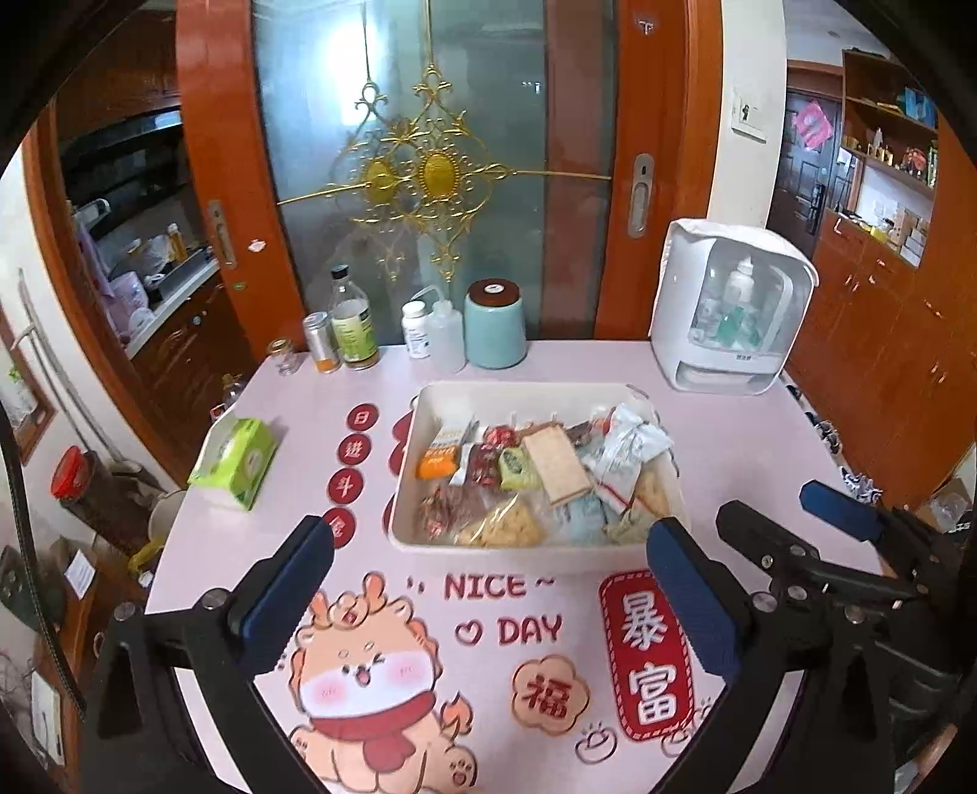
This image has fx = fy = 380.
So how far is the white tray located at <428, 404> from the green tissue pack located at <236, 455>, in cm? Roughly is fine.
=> 29 centimeters
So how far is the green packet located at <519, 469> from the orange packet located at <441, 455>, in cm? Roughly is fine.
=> 10 centimeters
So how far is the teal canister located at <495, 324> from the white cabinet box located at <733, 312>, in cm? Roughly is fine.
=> 40 centimeters
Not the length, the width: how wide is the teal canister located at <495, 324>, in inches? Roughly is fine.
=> 4 inches
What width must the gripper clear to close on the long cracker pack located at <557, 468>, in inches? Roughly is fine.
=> 2 inches
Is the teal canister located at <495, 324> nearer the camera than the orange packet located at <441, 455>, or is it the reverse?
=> The orange packet
